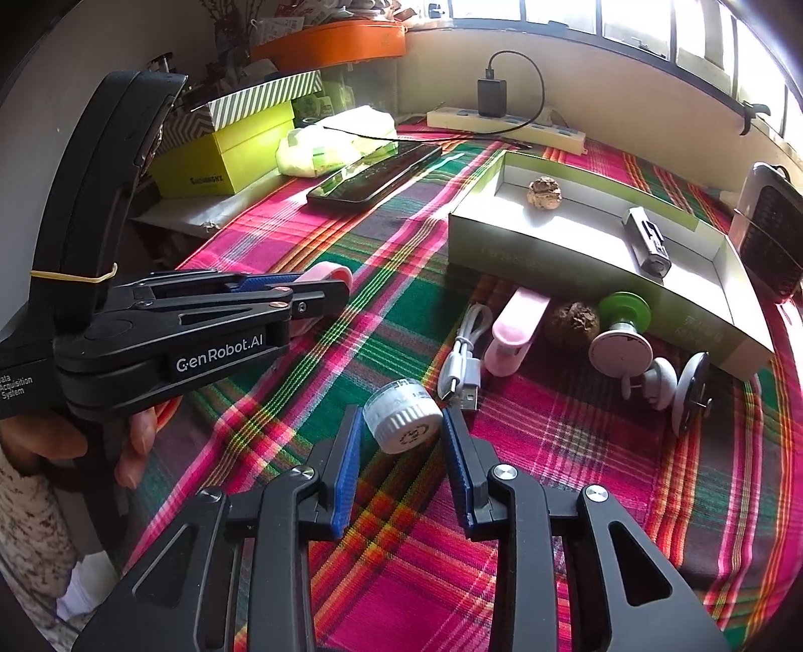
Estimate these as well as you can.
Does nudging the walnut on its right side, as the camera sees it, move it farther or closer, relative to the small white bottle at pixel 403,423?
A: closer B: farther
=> A
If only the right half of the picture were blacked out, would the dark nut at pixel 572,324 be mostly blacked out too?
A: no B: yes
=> B
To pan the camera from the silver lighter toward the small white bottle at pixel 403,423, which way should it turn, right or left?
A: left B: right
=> A
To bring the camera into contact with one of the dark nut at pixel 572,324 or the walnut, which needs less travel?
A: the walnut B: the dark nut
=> B
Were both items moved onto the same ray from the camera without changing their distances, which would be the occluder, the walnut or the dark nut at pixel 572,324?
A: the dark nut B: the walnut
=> A
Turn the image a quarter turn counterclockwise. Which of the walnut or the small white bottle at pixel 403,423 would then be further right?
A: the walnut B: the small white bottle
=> B
